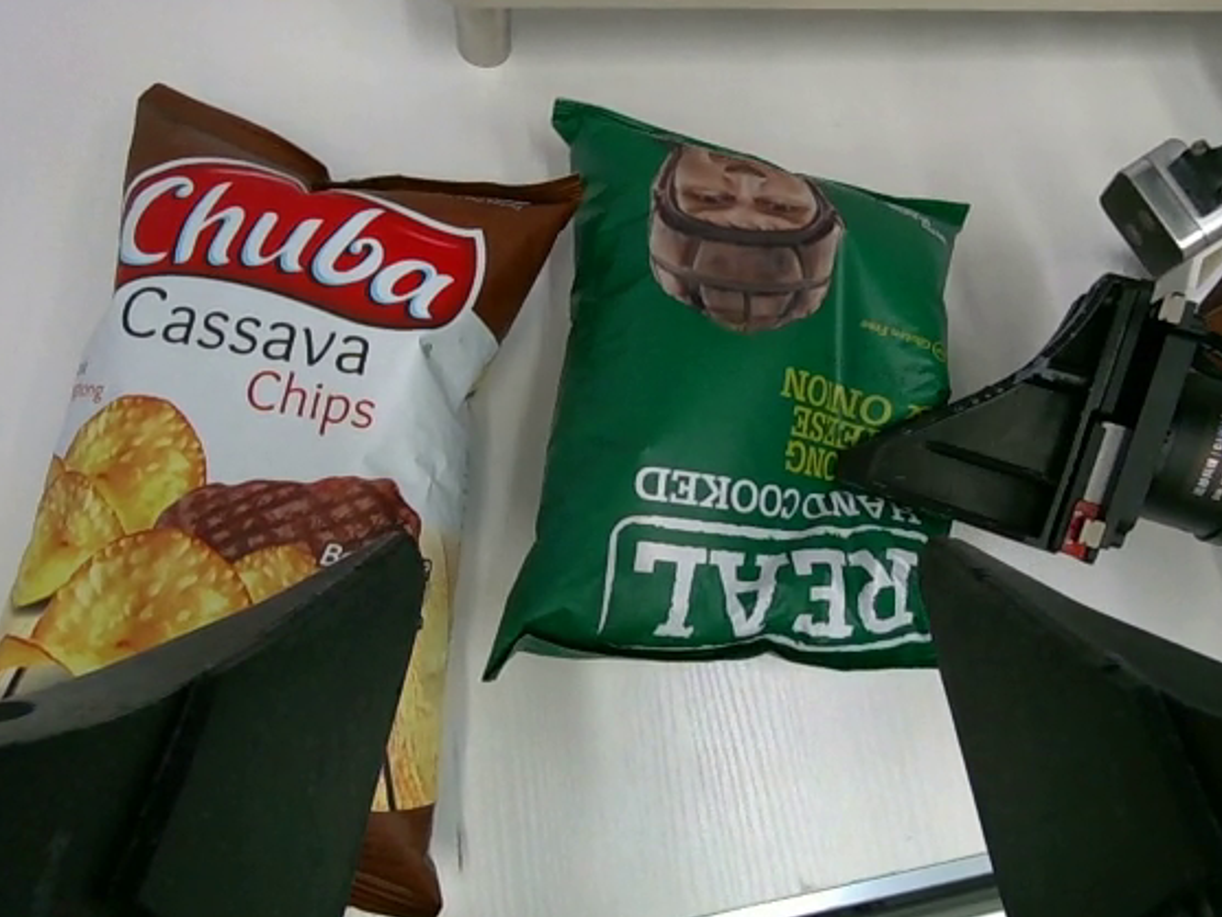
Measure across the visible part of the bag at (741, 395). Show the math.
Real span ~ 20.0 cm
Edges: (710, 657), (770, 165)
Span in the image = sqrt((770 - 710)**2 + (657 - 165)**2) = 496 px
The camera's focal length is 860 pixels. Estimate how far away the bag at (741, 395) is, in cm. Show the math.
Depth = focal length * real span / span in the image = 860 * 20.0 / 496 = 34.7 cm
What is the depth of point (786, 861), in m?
0.353
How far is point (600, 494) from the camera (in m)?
0.306
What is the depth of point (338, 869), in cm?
11.2
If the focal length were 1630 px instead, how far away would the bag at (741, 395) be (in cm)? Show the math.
Depth = focal length * real span / span in the image = 1630 * 20.0 / 496 = 65.7 cm
